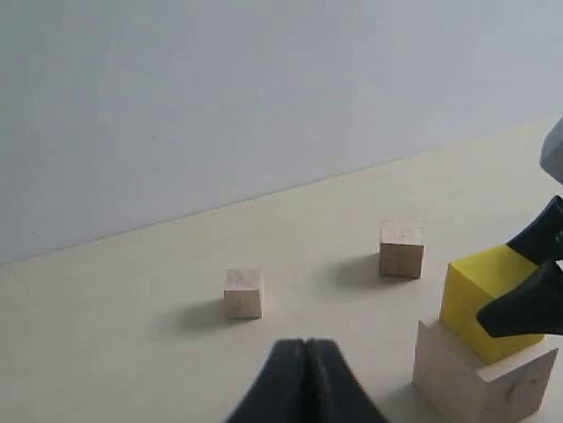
(1) Horizontally in the photo, is the path from the tiny cube seen at (x=242, y=285) to the yellow cube seen at (x=484, y=276) to the right or to the left?
Solution: Right.
(2) Is the tiny cube seen at (x=242, y=285) narrower than a width of 88 mm? Reply YES or NO.
Solution: YES.
